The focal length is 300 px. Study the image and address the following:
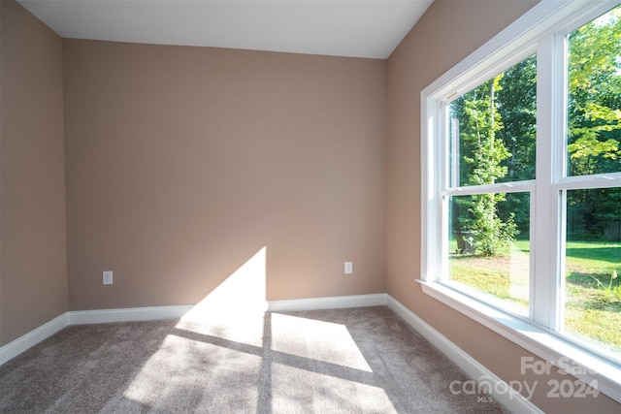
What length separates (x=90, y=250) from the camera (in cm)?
271

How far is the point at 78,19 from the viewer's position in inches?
93.8

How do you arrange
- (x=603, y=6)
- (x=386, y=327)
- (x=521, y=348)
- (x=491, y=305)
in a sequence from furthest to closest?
1. (x=386, y=327)
2. (x=491, y=305)
3. (x=521, y=348)
4. (x=603, y=6)

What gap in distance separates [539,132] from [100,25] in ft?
10.6

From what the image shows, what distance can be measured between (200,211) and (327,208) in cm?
125

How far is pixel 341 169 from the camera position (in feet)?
10.0

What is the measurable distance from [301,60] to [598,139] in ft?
8.04

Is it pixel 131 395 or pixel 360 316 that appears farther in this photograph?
pixel 360 316

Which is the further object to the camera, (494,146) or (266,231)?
(266,231)

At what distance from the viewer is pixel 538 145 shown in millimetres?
1471

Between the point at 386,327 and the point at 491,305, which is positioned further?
the point at 386,327

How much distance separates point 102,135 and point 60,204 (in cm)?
70

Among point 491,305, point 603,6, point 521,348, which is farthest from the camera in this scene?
point 491,305

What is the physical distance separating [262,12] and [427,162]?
1759mm

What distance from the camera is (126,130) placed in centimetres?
273

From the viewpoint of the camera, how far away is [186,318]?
9.29 ft

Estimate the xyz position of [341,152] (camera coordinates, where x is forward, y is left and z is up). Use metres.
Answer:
(3.05, -0.31, 0.56)

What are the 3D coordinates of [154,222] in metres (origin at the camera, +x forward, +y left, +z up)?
(2.79, 1.46, -0.15)

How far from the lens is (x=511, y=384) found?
155 cm

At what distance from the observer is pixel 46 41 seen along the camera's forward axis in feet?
8.04

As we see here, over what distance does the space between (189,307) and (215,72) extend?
2.27 m

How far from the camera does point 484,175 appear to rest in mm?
1917

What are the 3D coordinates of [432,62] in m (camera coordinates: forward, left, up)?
(2.27, -0.93, 1.11)
